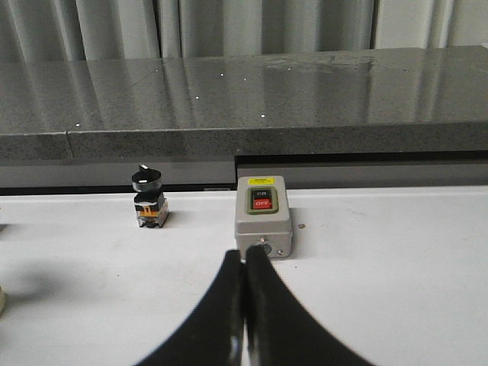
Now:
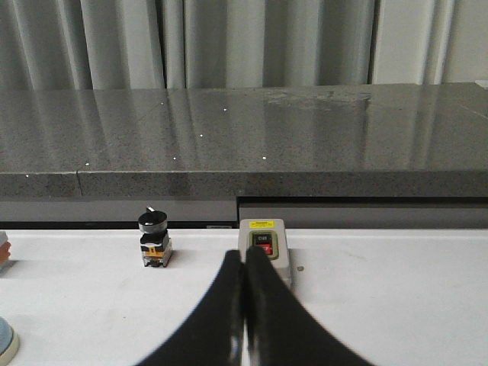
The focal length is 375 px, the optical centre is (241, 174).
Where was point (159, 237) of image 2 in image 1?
[154, 196]
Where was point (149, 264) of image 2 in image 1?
[144, 225]
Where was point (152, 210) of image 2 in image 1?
[145, 167]
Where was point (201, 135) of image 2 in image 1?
[197, 97]
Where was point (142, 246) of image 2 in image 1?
[136, 206]
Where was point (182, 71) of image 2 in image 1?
[177, 39]
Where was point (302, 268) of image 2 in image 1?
[303, 226]
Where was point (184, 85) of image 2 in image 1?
[179, 55]
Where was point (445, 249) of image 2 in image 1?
[453, 205]
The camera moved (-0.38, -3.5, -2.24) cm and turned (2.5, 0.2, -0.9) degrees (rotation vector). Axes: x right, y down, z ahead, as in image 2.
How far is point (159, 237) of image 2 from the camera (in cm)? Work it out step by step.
Same point in image 1: (154, 196)
Lens distortion: small
With the camera's turn undone = (154, 196) rotated by (-2.5, -0.2, 0.9) degrees = (152, 211)
Disparity in y = 211 - 237 = -26 px
Pixels from centre = 211 - 174 = 37 px
Depth = (focal length * move down - pixels from centre * move ahead) / disparity = (375 * (-3.5) - 37 * (-2.24)) / (-26) = (-1312.5 - (-82.88)) / (-26) = -1229.62 / (-26) = 47.3 cm
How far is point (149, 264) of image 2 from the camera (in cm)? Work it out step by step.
Same point in image 1: (144, 225)
Lens distortion: small
With the camera's turn undone = (144, 225) rotated by (-2.5, -0.2, 0.9) degrees = (141, 240)
Disparity in y = 240 - 264 = -24 px
Pixels from centre = 240 - 174 = 66 px
Depth = (focal length * move down - pixels from centre * move ahead) / disparity = (375 * (-3.5) - 66 * (-2.24)) / (-24) = (-1312.5 - (-147.84)) / (-24) = -1164.66 / (-24) = 48.5 cm
